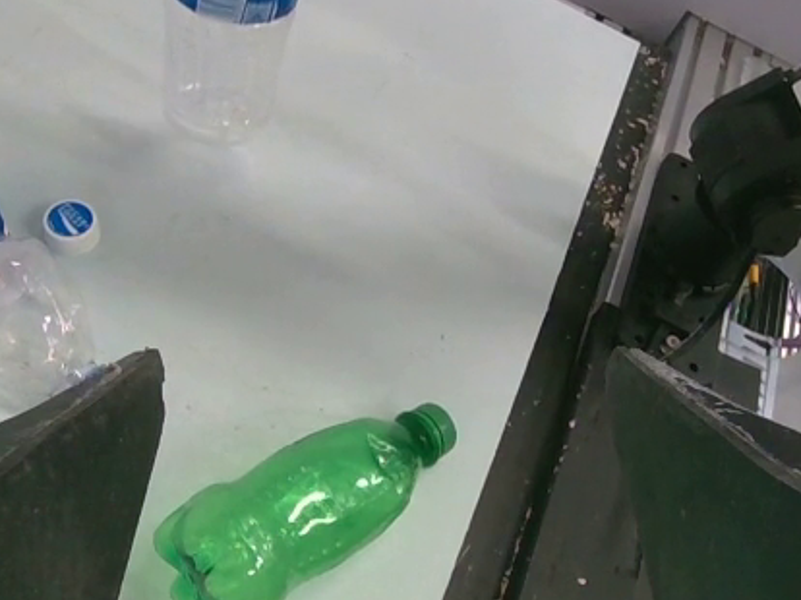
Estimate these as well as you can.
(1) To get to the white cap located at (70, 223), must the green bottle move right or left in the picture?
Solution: Left.
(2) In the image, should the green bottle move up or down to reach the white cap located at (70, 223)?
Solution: Up.
